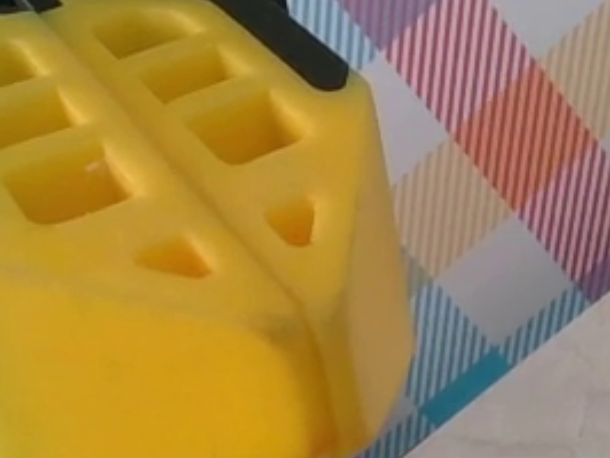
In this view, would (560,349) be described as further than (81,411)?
Yes

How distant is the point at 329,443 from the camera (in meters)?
0.073

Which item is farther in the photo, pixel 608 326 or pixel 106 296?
pixel 608 326

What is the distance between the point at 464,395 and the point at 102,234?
75.3 centimetres

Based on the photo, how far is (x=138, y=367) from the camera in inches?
2.90

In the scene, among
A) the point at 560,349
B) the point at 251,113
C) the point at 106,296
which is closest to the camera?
the point at 106,296

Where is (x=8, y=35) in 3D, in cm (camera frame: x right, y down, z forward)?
(-3.3, -2.2, 10.3)

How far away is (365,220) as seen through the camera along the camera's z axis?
8.3 cm

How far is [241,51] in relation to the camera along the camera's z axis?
102mm

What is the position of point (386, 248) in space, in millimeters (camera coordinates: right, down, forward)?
(8, 2, 90)

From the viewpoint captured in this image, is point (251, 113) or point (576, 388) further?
point (576, 388)

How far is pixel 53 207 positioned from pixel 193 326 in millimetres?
24

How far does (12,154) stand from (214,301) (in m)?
0.028

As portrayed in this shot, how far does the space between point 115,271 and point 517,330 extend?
2.439 feet

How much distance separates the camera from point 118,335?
0.073 m

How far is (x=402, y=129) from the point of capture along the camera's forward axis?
0.725 metres

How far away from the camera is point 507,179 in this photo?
0.744 m

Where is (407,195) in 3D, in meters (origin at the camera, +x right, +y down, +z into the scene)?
(0.083, -0.026, 0.740)

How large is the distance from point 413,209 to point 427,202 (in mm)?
13

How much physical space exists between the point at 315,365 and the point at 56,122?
0.138 ft

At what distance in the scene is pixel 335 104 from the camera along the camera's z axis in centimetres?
9.4

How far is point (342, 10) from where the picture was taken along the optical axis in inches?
27.36

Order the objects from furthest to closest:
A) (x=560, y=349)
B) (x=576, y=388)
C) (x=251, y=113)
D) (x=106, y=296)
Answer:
(x=560, y=349) > (x=576, y=388) > (x=251, y=113) > (x=106, y=296)
